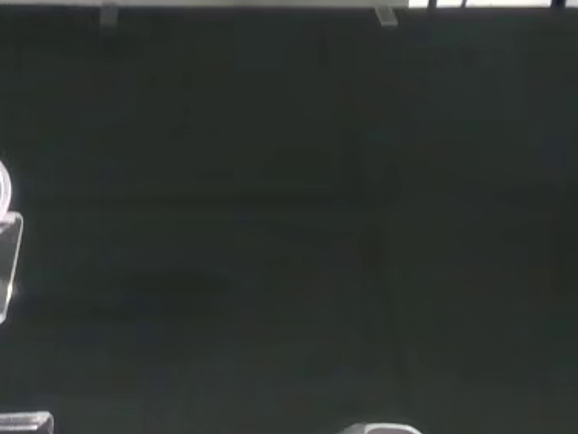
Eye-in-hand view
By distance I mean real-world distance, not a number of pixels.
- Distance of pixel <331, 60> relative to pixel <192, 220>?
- Roughly 28.6 centimeters in a straight line.
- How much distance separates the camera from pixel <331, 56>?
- Its depth is about 94.8 centimeters.
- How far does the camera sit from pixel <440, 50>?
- About 97.0 centimeters.
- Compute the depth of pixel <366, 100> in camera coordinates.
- That's 88.9 centimeters.
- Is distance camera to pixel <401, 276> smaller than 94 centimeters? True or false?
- True
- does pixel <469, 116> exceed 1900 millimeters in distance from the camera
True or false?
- False
